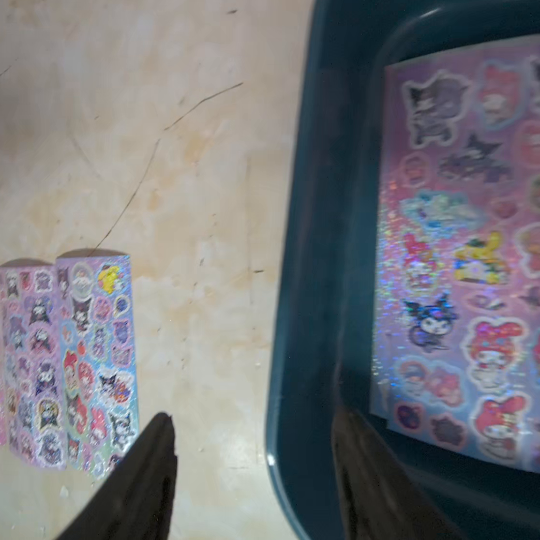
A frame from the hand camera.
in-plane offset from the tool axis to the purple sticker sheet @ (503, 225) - 10.8 centimetres right and 3.1 centimetres up.
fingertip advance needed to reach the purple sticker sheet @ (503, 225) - 6.9 centimetres.
